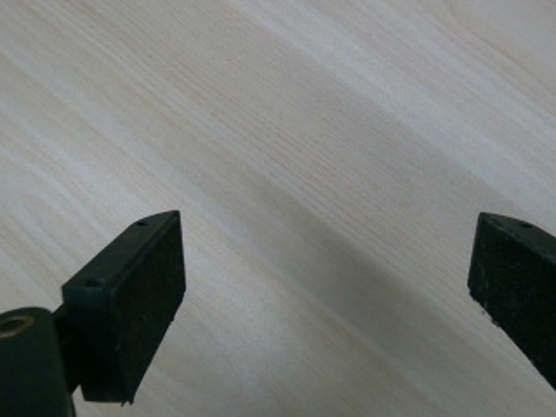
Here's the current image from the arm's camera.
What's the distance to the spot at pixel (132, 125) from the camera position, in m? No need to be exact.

The depth is 0.17 metres.

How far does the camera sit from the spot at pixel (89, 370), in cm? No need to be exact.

Depth: 7 centimetres.

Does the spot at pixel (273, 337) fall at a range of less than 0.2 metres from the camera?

Yep.

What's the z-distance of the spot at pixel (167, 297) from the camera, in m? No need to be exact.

0.09 metres.

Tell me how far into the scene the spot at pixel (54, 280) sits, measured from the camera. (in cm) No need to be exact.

17 centimetres.

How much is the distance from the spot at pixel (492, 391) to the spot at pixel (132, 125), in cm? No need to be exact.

Straight line: 19 centimetres.

